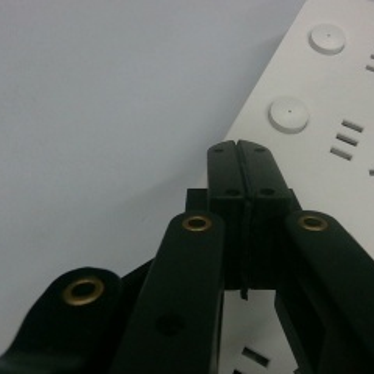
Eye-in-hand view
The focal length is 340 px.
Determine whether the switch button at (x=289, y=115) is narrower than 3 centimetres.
yes
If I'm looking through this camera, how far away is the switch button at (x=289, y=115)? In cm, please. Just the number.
12
